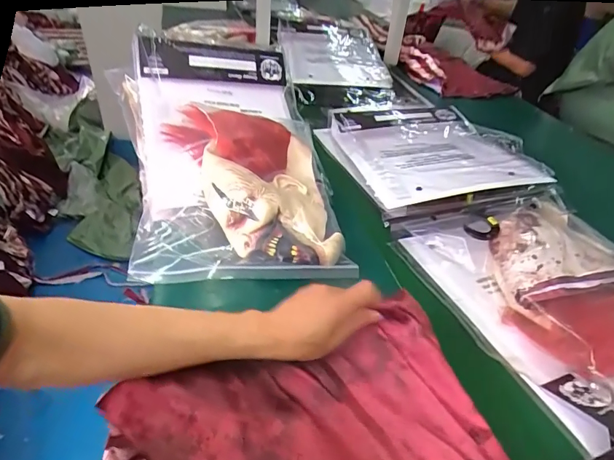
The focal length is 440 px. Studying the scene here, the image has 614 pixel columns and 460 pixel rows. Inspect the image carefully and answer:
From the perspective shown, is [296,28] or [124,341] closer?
[124,341]

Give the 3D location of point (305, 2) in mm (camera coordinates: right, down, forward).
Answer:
(-7, -1090, 2093)

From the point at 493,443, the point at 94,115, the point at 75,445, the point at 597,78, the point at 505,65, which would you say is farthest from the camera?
the point at 94,115

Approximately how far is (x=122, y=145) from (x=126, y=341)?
1.945 meters

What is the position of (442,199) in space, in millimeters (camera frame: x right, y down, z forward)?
(222, -49, 715)

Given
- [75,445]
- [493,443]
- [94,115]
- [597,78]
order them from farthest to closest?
1. [94,115]
2. [597,78]
3. [75,445]
4. [493,443]

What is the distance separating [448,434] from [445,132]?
0.680 metres

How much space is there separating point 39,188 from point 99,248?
1.058 feet

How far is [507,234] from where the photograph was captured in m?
0.661

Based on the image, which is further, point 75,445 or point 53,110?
point 53,110

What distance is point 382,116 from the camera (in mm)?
981

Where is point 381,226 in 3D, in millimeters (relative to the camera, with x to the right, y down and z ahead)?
(124, -5, 727)

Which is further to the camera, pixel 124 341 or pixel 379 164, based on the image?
pixel 379 164

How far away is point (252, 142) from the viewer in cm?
71.1

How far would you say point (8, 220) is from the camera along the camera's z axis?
5.221 ft

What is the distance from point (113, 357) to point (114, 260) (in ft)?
4.689

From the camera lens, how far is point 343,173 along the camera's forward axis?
88.3cm

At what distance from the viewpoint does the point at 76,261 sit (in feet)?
5.662

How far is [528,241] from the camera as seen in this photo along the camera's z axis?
619mm

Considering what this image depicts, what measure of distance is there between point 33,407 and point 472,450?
1229 mm

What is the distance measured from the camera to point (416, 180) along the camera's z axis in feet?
2.494

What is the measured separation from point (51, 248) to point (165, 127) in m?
1.258

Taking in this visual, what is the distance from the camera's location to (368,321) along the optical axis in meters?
0.491
